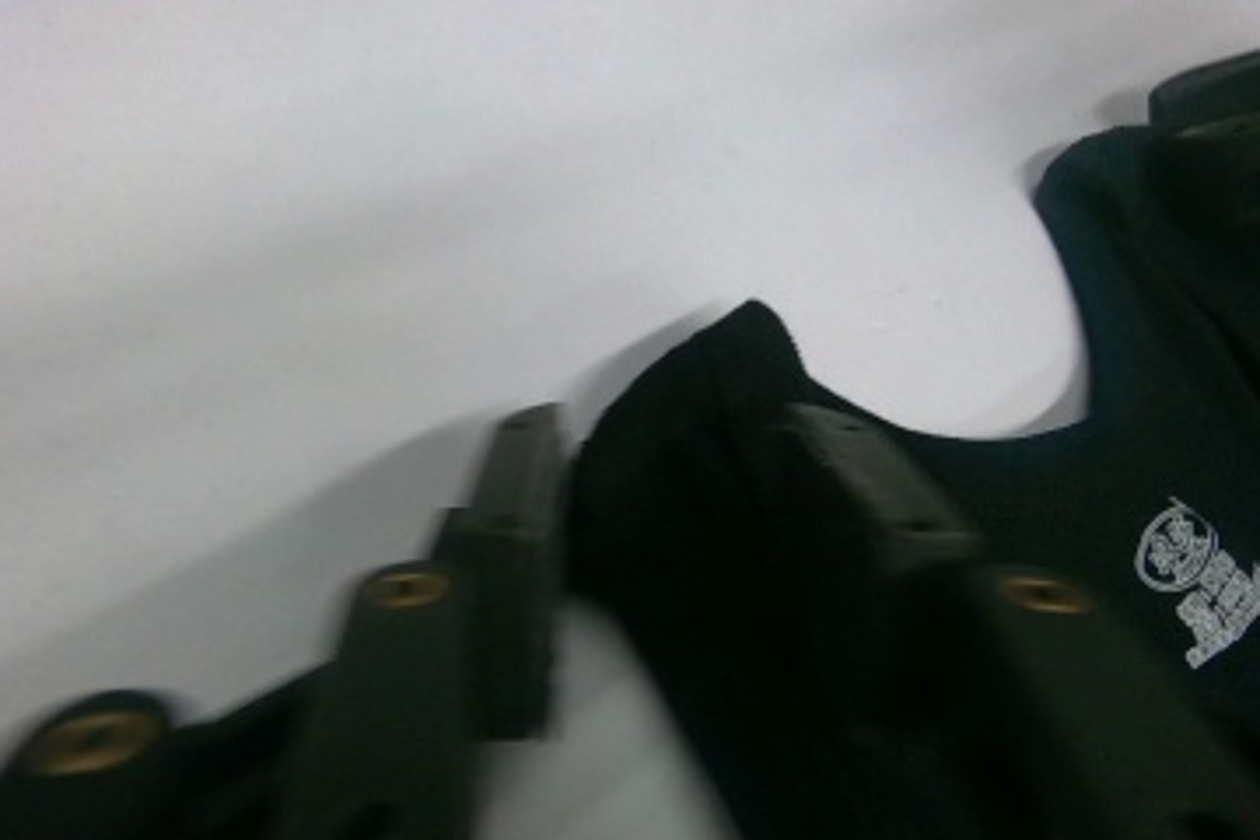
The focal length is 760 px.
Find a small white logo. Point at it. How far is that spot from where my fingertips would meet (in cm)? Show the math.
Where the fingertips would meet: pixel (674, 470), depth: about 11.4 cm
Small white logo: pixel (1198, 586), depth: about 14.0 cm
Ahead = object depth - fingertip depth = 14.0 - 11.4 = 2.6 cm
Right of the fingertips: about 10.0 cm
Down from the fingertips: about 2.3 cm
Straight-line distance = sqrt(ahead^2 + right^2 + down^2) = sqrt(2.6^2 + 10.0^2 + 2.3^2) = 10.6 cm
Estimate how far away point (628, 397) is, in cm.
11.5
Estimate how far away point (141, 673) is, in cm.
9.1
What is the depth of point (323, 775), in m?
0.049
